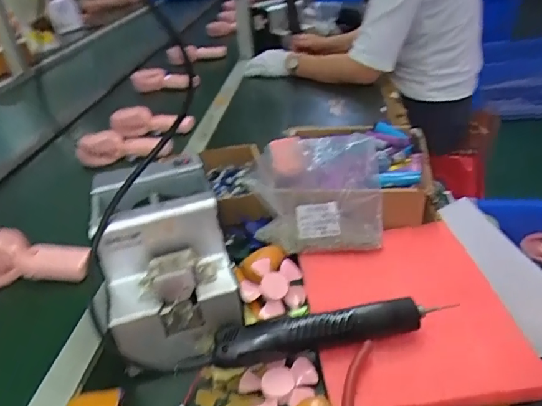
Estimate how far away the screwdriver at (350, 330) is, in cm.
46.8
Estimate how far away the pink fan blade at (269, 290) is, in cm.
54.6
